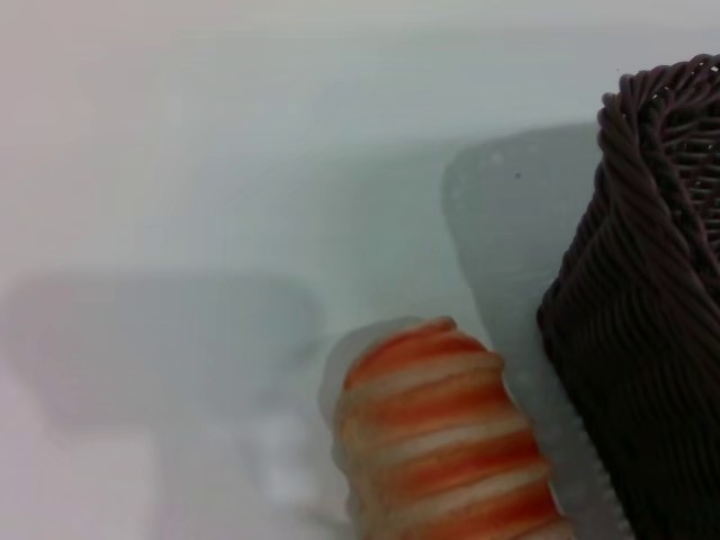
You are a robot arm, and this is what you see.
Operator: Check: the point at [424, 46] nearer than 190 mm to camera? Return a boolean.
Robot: false
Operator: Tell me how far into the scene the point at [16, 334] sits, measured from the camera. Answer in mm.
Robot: The depth of the point at [16, 334] is 238 mm.
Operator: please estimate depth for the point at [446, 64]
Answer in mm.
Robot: The point at [446, 64] has a depth from the camera of 345 mm.
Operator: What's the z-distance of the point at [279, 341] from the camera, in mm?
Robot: Seen from the camera, the point at [279, 341] lies at a depth of 258 mm.
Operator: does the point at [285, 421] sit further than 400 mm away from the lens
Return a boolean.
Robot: false
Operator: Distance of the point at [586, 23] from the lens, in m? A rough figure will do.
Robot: From the lens, the point at [586, 23] is about 0.37 m away.
